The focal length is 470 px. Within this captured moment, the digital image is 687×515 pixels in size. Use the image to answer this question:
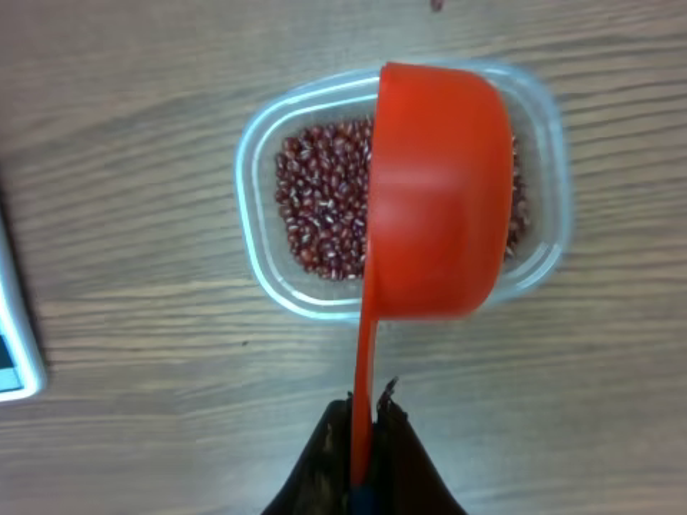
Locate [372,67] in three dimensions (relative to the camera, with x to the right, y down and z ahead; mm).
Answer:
(18, -116, 284)

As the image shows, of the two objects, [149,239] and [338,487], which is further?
[149,239]

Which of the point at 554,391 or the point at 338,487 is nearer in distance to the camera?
the point at 338,487

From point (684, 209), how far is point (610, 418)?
0.143m

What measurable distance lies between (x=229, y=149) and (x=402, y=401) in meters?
0.200

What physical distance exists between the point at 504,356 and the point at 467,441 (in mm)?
64

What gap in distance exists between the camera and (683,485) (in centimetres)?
29.5

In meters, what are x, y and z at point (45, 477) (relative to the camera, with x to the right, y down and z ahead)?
(-0.215, 0.159, 0.349)

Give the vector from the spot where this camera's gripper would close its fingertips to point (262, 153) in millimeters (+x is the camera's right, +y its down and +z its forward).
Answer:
(-46, -86, 140)

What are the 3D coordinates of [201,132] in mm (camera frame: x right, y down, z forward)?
(-90, -80, 302)

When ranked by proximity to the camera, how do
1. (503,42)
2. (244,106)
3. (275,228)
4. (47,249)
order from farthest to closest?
(47,249) > (244,106) > (503,42) > (275,228)

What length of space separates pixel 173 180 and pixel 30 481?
0.246 metres

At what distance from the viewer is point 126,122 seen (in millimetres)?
306

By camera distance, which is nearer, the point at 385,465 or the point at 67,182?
the point at 385,465

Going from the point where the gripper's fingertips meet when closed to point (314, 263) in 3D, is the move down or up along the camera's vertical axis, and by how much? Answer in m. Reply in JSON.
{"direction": "up", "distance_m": 0.031}

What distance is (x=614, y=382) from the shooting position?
11.47 inches

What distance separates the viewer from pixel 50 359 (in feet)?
1.101

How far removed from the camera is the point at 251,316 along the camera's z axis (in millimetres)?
314

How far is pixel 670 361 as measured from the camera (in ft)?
0.935

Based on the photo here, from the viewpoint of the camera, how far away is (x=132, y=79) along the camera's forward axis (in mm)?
302

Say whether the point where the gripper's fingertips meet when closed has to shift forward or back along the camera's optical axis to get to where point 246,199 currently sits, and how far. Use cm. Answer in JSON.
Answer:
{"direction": "forward", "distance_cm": 13.5}

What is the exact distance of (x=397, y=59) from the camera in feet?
0.922

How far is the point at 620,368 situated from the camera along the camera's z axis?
290mm

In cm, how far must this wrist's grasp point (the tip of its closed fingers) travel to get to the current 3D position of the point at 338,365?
22.0

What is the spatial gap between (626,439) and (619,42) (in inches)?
10.00

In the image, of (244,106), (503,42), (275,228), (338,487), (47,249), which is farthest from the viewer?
(47,249)

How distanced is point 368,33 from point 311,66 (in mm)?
40
